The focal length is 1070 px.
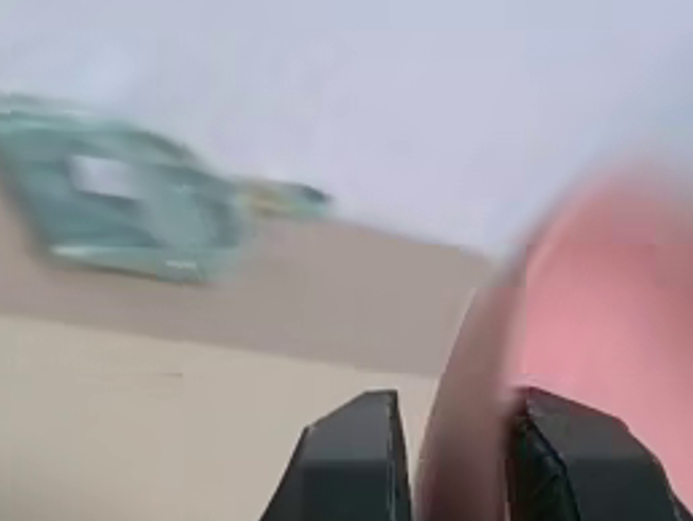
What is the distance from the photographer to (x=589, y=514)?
2.86 inches

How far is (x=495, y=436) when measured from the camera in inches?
3.60

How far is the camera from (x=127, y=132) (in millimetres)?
627

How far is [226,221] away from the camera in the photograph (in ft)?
1.956

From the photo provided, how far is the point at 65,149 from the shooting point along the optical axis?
583 mm

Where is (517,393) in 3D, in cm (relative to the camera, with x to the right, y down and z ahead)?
(1.5, 1.2, 9.4)

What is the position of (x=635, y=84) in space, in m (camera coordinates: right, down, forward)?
(0.240, -0.145, 0.890)

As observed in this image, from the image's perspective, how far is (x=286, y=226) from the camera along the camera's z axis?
735 mm

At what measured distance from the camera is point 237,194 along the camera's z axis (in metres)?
0.628

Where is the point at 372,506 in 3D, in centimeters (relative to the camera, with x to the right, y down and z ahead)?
(0.2, 1.8, 7.5)

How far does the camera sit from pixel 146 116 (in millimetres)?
666

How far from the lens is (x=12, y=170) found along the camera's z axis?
547mm
